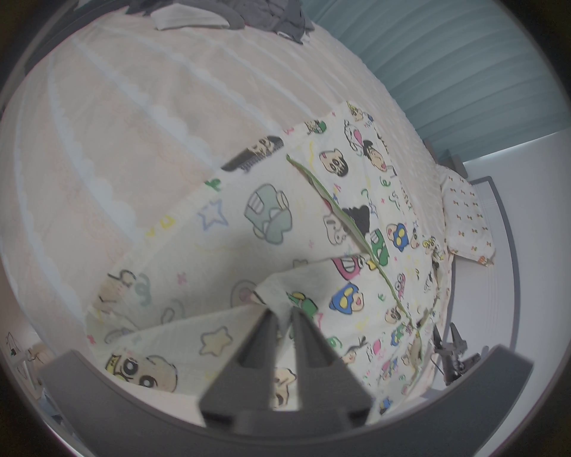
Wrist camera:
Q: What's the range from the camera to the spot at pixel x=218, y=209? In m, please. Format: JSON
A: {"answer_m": 0.105}
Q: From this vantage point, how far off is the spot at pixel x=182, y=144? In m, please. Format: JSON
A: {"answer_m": 0.101}
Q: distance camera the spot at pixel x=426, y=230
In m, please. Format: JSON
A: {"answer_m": 0.342}
